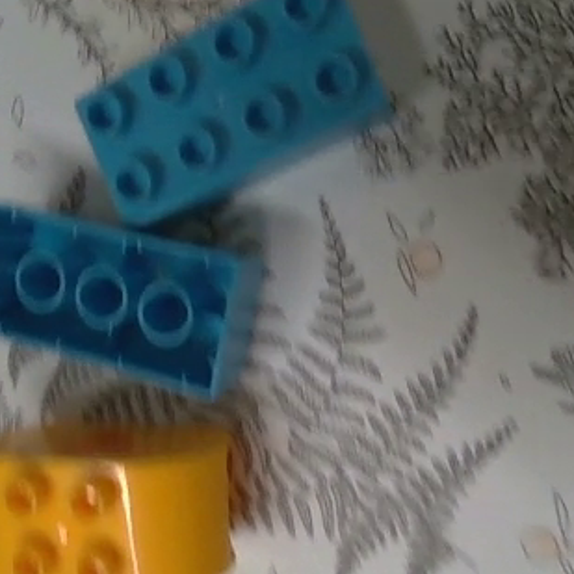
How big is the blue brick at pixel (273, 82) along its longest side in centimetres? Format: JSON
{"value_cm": 6.3}
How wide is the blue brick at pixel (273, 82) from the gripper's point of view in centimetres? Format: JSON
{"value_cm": 3.3}
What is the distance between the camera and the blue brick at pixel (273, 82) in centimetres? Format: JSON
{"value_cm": 14.9}
